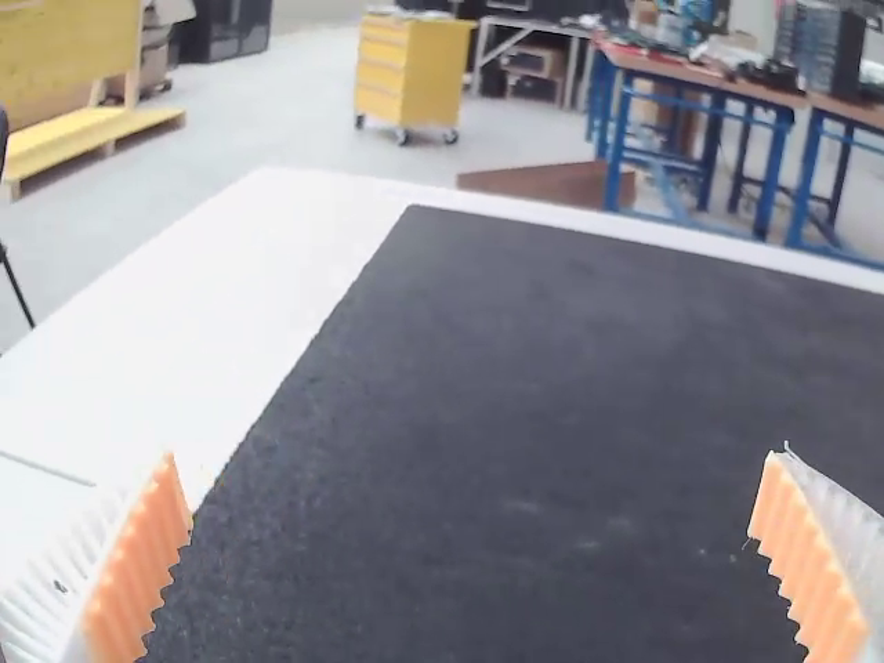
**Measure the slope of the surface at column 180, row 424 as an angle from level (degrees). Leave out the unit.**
0

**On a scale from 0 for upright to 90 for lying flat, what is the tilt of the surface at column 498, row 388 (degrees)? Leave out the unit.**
88

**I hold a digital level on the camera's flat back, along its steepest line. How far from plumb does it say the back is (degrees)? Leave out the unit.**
26

